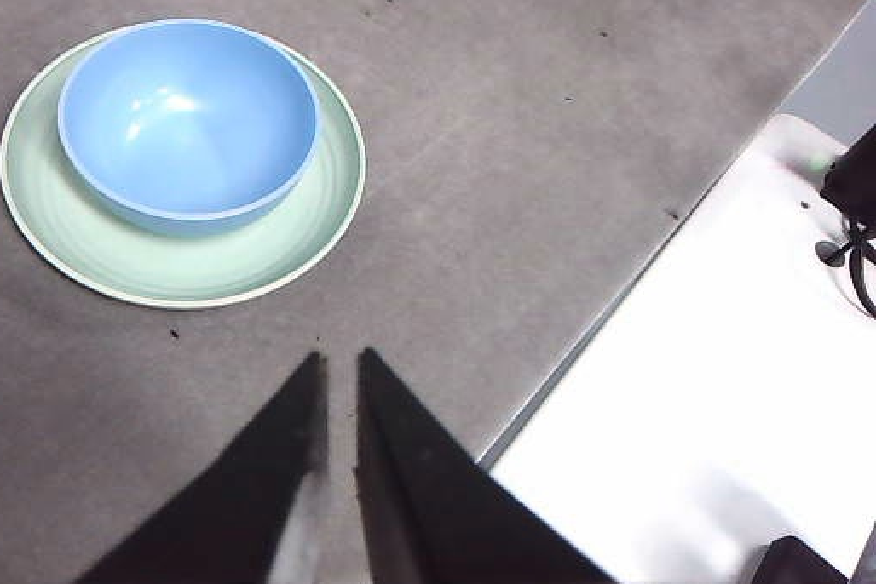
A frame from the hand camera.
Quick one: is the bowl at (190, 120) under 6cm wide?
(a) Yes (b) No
(b)

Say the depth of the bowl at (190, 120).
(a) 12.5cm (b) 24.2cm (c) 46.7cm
(c)

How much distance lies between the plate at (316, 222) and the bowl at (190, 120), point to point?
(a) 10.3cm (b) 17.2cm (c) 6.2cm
(a)

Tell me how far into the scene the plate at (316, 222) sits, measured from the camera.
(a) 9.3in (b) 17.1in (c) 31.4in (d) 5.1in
(b)

